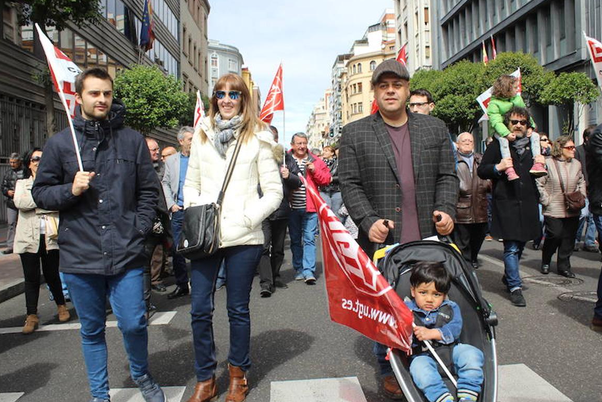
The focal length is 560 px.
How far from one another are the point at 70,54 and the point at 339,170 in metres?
20.9

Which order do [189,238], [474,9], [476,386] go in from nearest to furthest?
[476,386]
[189,238]
[474,9]

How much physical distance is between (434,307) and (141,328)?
1.83 meters

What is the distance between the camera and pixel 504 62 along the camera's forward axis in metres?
27.0

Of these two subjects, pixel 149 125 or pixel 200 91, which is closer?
pixel 149 125

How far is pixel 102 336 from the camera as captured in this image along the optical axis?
11.6 feet

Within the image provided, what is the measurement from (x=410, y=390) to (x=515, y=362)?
6.08 feet

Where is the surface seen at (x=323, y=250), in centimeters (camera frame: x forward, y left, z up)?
(328, -14, -29)

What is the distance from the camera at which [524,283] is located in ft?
23.1

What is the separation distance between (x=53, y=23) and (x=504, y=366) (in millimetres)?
16725

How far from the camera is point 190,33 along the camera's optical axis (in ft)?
156

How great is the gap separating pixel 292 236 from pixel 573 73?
65.4 ft

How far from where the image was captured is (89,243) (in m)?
3.38

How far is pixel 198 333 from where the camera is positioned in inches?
140

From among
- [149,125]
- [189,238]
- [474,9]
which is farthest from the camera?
[474,9]

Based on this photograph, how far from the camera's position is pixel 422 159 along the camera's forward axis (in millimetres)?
3479

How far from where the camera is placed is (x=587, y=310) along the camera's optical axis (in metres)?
5.53

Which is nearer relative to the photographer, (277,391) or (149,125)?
(277,391)

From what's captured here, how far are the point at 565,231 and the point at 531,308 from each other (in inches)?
96.3

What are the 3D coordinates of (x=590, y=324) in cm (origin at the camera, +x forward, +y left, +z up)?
(505, -265, -113)

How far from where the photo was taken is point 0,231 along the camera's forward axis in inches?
617

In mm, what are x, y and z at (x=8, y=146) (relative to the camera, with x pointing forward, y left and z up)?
(17470, 9104, 1696)

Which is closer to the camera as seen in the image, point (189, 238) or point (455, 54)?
point (189, 238)
